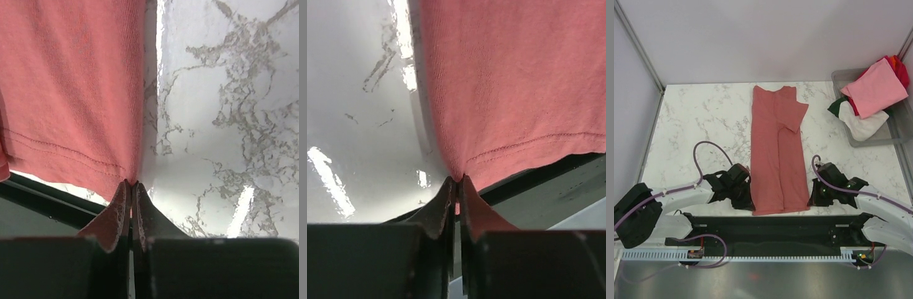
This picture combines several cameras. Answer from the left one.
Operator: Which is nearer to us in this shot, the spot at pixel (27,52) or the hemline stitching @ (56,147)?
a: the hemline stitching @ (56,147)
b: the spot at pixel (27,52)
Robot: b
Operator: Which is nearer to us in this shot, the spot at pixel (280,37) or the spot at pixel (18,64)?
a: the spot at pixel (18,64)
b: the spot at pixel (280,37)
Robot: b
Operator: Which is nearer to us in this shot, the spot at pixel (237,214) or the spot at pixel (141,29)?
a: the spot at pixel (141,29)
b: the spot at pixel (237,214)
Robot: a
